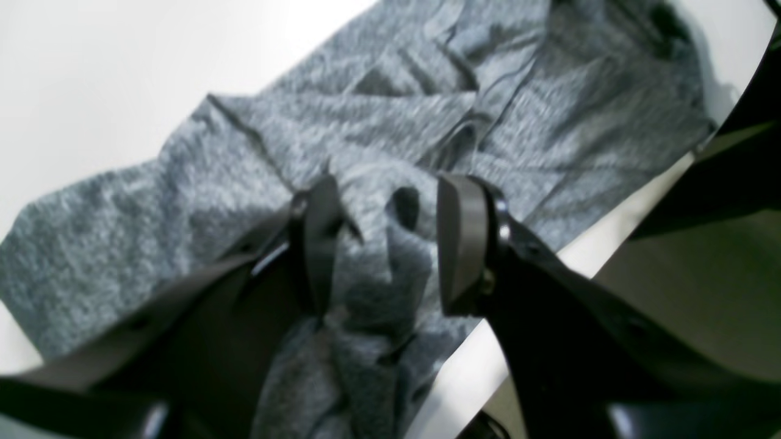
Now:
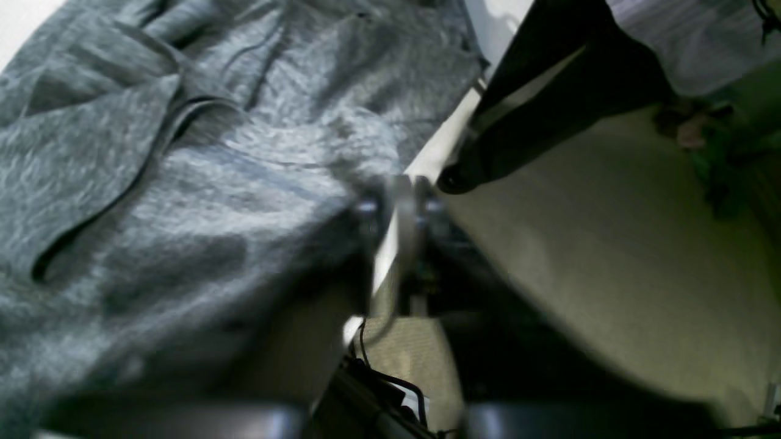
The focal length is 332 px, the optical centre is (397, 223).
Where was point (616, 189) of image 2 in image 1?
[758, 287]
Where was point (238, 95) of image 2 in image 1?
[493, 112]
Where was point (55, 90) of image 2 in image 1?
[381, 81]
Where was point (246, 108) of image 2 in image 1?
[495, 124]
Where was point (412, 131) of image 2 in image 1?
[628, 178]
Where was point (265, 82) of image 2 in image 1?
[512, 104]
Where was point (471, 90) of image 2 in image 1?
[689, 152]
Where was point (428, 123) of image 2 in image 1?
[643, 174]
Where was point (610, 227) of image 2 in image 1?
[738, 327]
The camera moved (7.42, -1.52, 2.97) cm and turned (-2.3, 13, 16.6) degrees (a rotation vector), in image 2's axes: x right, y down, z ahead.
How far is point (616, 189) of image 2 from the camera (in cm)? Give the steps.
Match in image 1: (758, 287)
Lens distortion: too large to triangulate
Estimated depth ≈ 132.5 cm
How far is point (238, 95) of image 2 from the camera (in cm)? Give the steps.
Match in image 1: (493, 112)
Lens distortion: small
Without the rotation = (493, 112) rotated by (2.3, -13, -16.6) degrees = (380, 88)
Parallax in x = 380 - 238 = 142 px
Pixels from centre = 380 - 397 = -17 px
Depth = (focal length × move right - pixels from centre × move ahead) / parallax = (332 × 7.42 - (-17) × 2.97) / 142 = (2463.44 - (-50.49)) / 142 = 2513.93 / 142 = 17.7 cm
